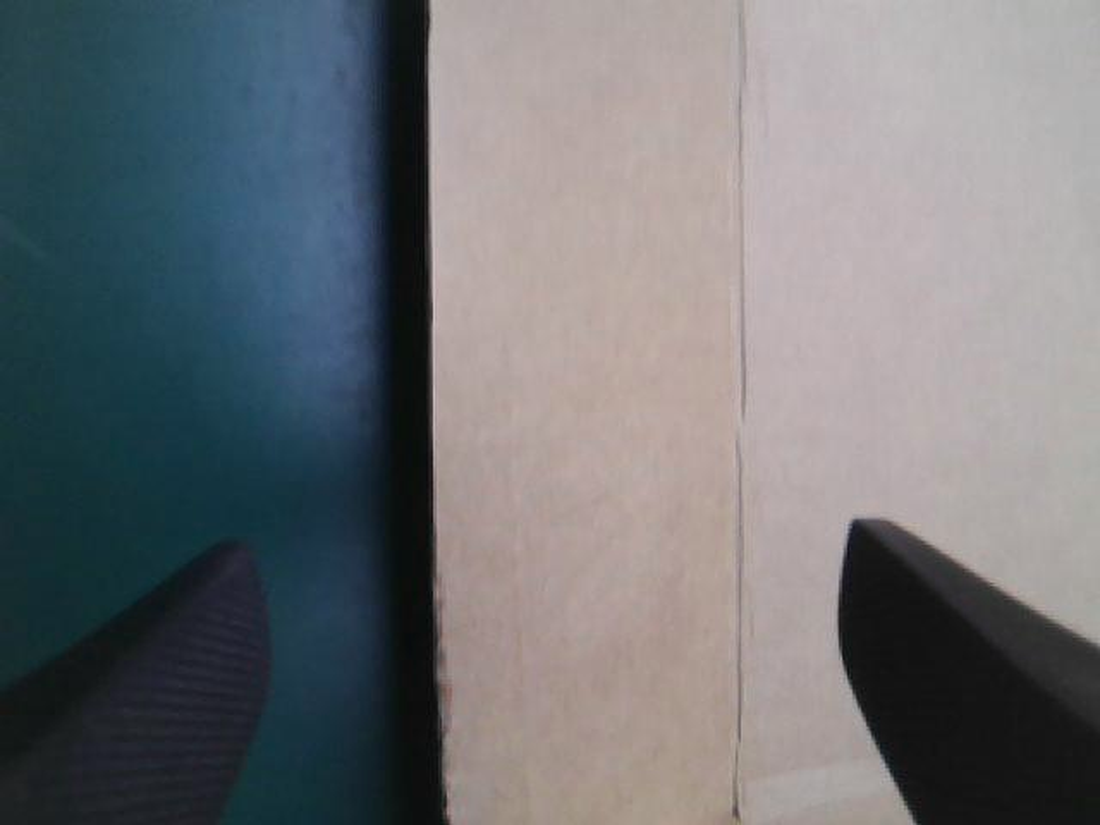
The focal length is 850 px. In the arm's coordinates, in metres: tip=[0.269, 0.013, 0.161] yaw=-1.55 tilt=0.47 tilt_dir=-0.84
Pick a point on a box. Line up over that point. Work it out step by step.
Box: at (585, 432)
Going straight down, the gripper lands at: (410, 480)
Gap right in the image ≈ 0.048 m
Gap up in the image ≈ 0.008 m
Image right, in the arm's axes = (cos(yaw), sin(yaw)) = (cos(-1.55), sin(-1.55)) = (0.021, -1.000)
Image up, in the arm's axes = (-sin(yaw), cos(yaw)) = (1.000, 0.021)
Move = gap right × image right + gap up × image up = 0.048 × (0.021, -1.000) + 0.008 × (1.000, 0.021) = (0.009, -0.048) m
Goal = tip + move = (0.269, 0.013) + (0.009, -0.048) = (0.278, -0.035) m
Length of the move = √(0.009² + (-0.048)²) = 0.049 m
Lined up before the move (within 0.02 m)? 0.049 ≥ 0.02, so no
